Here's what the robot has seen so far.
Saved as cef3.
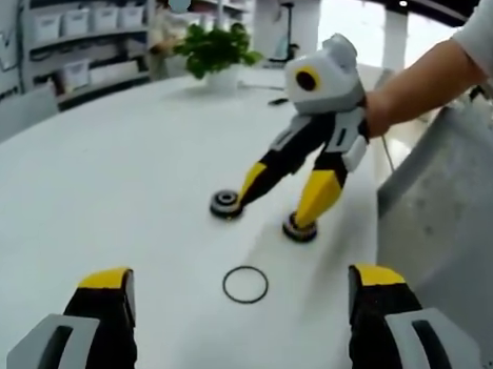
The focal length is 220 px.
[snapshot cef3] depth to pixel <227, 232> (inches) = 10.2
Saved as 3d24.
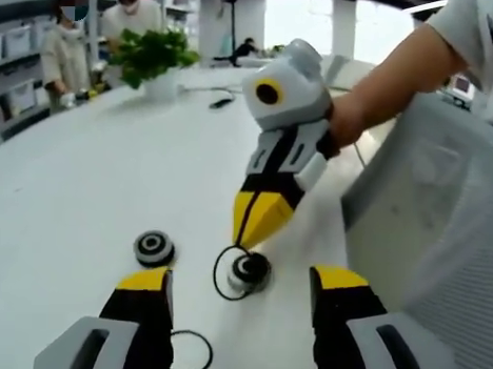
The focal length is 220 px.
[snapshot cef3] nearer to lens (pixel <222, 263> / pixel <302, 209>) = pixel <302, 209>
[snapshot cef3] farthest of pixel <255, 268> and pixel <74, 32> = pixel <74, 32>
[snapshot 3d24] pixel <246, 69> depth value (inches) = 62.7
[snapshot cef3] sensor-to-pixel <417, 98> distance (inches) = 8.6
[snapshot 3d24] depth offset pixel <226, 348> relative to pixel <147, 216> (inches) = -4.9
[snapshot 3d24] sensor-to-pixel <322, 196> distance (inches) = 12.3
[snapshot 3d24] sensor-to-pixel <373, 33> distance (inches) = 145.7
